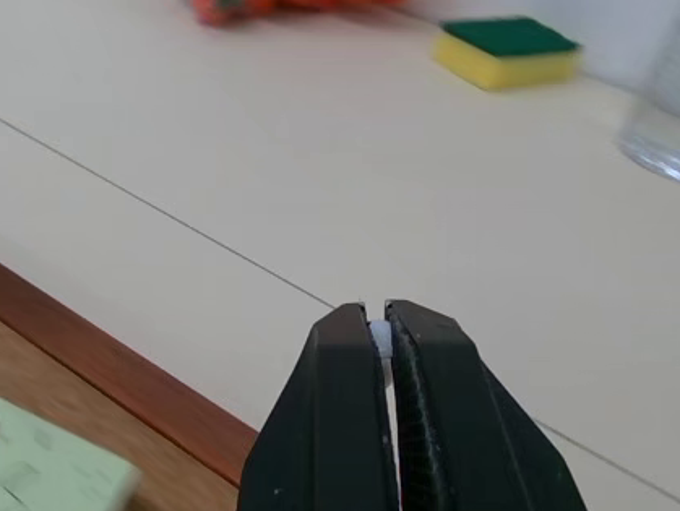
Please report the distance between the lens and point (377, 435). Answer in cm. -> 7 cm
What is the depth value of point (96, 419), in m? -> 0.18 m
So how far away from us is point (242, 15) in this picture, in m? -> 0.51 m
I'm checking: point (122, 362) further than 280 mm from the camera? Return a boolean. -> False
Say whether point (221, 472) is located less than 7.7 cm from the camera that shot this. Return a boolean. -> False
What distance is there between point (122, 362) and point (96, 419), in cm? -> 2 cm
